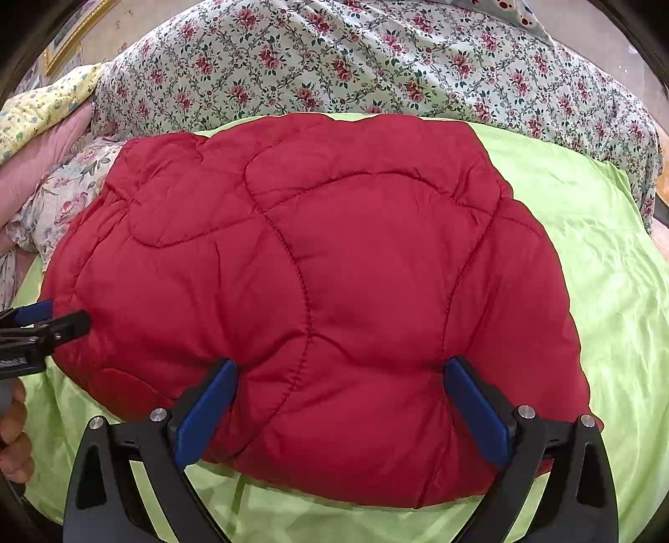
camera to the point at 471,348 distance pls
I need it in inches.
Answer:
3.9 in
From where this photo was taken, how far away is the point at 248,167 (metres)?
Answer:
0.159 m
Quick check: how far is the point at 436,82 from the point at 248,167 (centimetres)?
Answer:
43.8 cm
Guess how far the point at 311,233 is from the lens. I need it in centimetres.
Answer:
11.4 cm
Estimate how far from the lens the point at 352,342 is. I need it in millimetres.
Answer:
94 mm
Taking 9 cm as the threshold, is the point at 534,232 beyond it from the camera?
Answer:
yep
